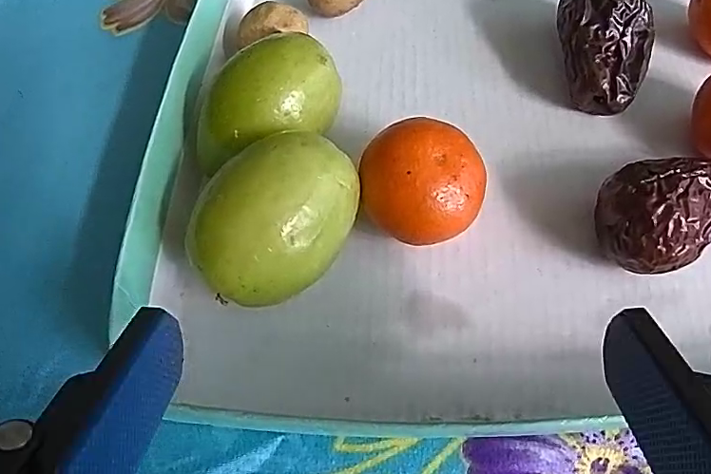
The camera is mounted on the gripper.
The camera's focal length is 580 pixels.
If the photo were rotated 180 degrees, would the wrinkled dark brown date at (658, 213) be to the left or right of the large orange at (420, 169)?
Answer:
left
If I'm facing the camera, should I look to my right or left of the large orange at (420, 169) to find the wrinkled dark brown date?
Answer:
left
